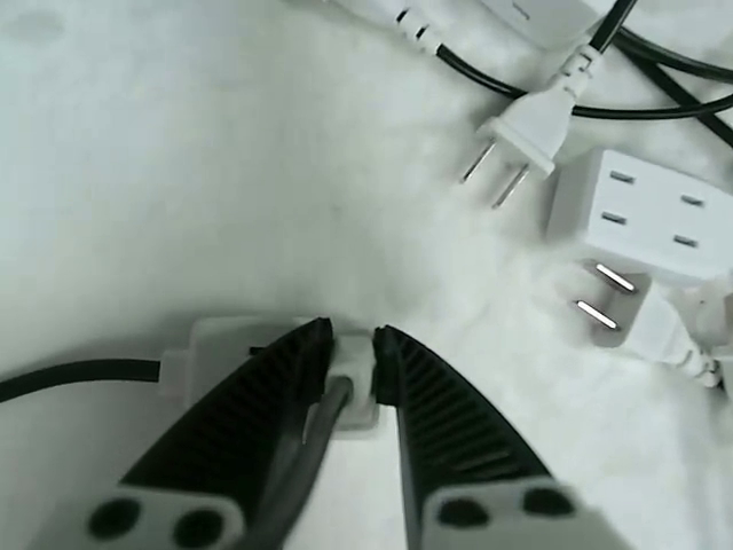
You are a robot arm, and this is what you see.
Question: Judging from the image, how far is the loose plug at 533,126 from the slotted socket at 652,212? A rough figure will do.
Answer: 4 cm.

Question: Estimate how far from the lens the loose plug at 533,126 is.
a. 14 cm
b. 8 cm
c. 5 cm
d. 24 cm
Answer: a

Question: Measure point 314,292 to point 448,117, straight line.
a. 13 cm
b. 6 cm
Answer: b

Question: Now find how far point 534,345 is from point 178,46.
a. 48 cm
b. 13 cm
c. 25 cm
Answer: b

